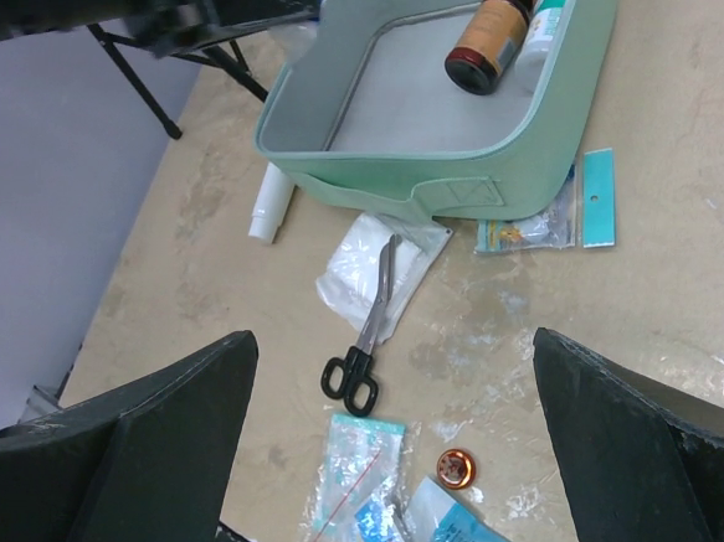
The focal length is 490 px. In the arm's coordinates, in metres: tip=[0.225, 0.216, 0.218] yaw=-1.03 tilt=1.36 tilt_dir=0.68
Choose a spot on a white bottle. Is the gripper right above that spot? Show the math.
White bottle: pixel (550, 5)
Spot straight below the gripper: (570, 429)
Error right in the picture ≈ 0.046 m, after correcting for the viewing angle (in raw pixels, the point is left of the landing spot)
Error up in the picture ≈ 0.282 m
Picture right, in the arm's axes = (cos(yaw), sin(yaw)) = (cos(-1.03), sin(-1.03)) = (0.515, -0.857)
Picture up, in the arm's axes = (-sin(yaw), cos(yaw)) = (0.857, 0.515)
Move = error right × picture right + error up × picture up = 0.046 × (0.515, -0.857) + 0.282 × (0.857, 0.515) = (0.265, 0.106) m
New position = tip + move = (0.225, 0.216) + (0.265, 0.106) = (0.490, 0.322) m
Distance to move = √(0.265² + 0.106²) = 0.285 m
Lined up (within 0.02 m)? 0.285 ≥ 0.02, so no
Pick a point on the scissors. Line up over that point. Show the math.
Scissors: pixel (357, 365)
Spot straight below the gripper: (570, 429)
Error right in the picture ≈ -0.155 m
Error up in the picture ≈ 0.060 m
Picture right, in the arm's axes = (cos(yaw), sin(yaw)) = (cos(-1.03), sin(-1.03)) = (0.515, -0.857)
Picture up, in the arm's axes = (-sin(yaw), cos(yaw)) = (0.857, 0.515)
Move = error right × picture right + error up × picture up = -0.155 × (0.515, -0.857) + 0.060 × (0.857, 0.515) = (-0.028, 0.164) m
New position = tip + move = (0.225, 0.216) + (-0.028, 0.164) = (0.197, 0.380) m
Distance to move = √((-0.028)² + 0.164²) = 0.166 m
Lined up to begin with (within 0.02 m)? 0.166 ≥ 0.02, so no
